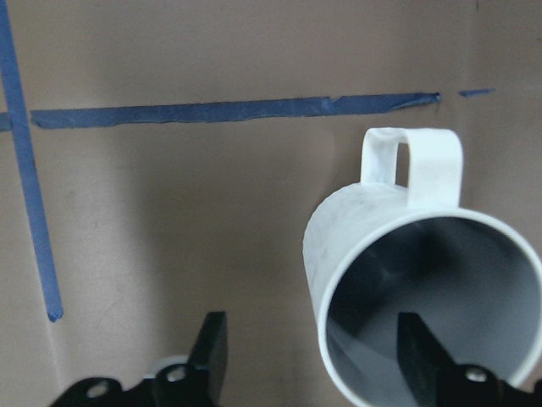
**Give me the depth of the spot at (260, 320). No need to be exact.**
26 cm

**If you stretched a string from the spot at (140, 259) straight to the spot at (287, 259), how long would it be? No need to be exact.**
10 cm

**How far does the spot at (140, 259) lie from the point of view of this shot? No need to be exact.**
26 cm

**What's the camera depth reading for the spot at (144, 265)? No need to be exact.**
26 cm

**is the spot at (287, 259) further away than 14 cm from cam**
yes

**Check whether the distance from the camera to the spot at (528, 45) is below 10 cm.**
no

